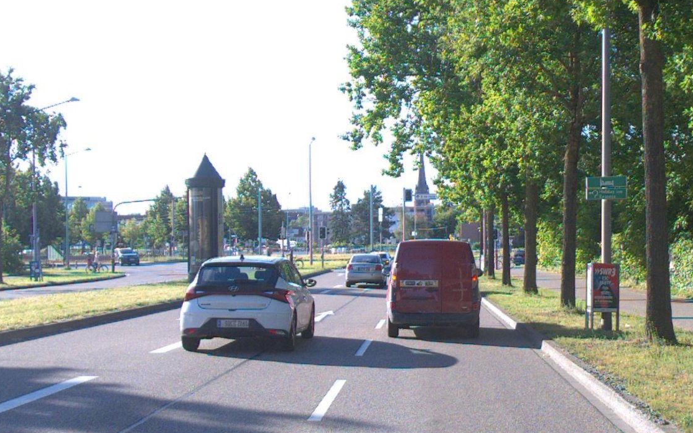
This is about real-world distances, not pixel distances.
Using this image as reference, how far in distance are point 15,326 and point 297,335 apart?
213 inches

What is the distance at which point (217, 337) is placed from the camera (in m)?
14.9

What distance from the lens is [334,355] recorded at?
50.1ft

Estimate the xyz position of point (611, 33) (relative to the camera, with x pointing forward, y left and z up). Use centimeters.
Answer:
(1900, -507, 336)

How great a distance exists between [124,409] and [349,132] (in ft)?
89.5

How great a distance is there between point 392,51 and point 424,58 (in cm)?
111

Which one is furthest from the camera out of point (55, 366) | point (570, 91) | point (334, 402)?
point (570, 91)

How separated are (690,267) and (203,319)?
2077 cm

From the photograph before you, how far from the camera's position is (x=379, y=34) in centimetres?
3183

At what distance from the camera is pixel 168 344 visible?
56.3 ft

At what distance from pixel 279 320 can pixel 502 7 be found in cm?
554

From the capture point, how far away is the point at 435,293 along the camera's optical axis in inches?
705

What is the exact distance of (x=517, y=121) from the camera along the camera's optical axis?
2299 cm

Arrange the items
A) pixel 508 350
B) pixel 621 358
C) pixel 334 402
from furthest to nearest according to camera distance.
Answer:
pixel 508 350, pixel 621 358, pixel 334 402

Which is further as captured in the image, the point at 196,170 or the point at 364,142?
the point at 196,170

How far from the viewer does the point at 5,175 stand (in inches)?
2189

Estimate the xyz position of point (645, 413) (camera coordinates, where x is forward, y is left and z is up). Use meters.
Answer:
(8.80, -2.69, -1.69)

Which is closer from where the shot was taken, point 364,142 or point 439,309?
point 439,309

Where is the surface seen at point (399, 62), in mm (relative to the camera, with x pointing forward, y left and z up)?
(32189, -1682, 4685)

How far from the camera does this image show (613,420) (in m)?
9.19

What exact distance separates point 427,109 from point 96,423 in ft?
82.6

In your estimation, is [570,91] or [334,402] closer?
[334,402]

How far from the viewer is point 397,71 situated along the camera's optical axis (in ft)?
118
